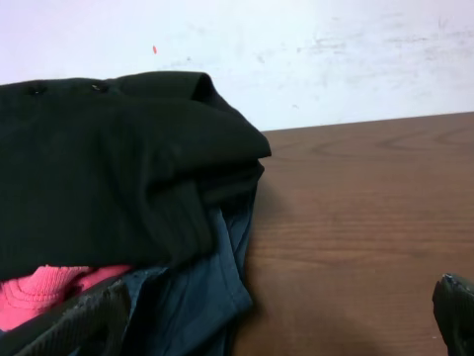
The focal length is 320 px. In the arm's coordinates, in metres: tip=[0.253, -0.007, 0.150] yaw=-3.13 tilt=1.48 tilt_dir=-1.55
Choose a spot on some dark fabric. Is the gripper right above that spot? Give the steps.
Dark fabric: pixel (93, 151)
Spot straight below the gripper: below the picture
Offset right in the picture ≈ -0.120 m
Offset up in the picture ≈ 0.116 m
Picture right, in the arm's axes = (cos(yaw), sin(yaw)) = (cos(-3.13), sin(-3.13)) = (-1.000, -0.012)
Picture up, in the arm's axes = (-sin(yaw), cos(yaw)) = (0.012, -1.000)
Move = offset right × picture right + offset up × picture up = -0.120 × (-1.000, -0.012) + 0.116 × (0.012, -1.000) = (0.121, -0.115) m
New position = tip + move = (0.253, -0.007) + (0.121, -0.115) = (0.374, -0.122) m
Distance to move = √(0.121² + (-0.115)²) = 0.167 m
Lined up (within 0.02 m)? 0.167 ≥ 0.02, so no
